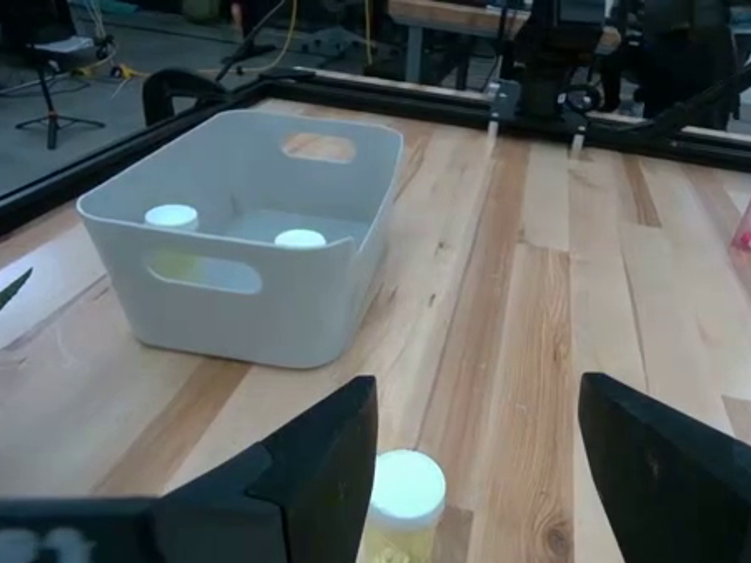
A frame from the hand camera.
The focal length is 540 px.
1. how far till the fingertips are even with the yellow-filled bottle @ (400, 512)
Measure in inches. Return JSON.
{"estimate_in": 1.8}
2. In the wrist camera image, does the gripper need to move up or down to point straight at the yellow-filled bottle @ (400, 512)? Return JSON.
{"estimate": "down"}
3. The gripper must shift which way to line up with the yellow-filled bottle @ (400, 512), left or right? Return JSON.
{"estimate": "left"}
